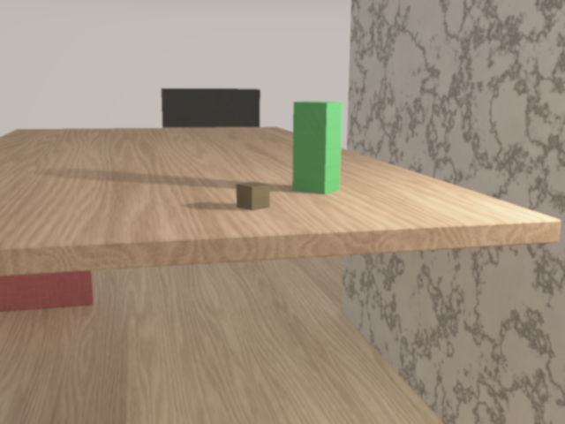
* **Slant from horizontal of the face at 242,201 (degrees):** 90
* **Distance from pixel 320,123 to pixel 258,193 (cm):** 16.9
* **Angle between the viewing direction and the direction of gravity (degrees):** 78
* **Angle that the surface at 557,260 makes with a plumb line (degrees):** 0
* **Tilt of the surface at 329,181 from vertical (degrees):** 0
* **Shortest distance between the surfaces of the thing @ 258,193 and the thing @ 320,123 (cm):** 11.9
